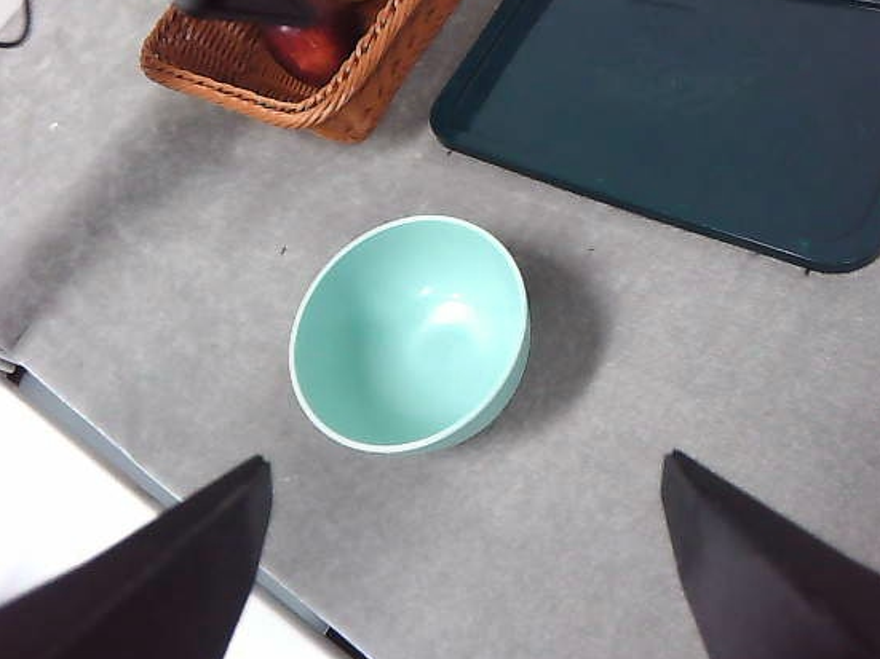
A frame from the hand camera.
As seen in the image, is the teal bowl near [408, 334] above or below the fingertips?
Above
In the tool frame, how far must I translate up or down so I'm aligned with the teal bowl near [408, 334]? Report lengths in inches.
Down: 3.2in
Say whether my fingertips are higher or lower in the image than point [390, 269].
Lower
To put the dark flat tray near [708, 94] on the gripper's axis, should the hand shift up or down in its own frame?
Up
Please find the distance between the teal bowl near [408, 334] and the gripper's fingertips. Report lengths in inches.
About 10.4in
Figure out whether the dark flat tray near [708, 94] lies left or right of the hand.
Right
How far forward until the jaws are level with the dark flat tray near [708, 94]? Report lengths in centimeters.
About 30.2cm
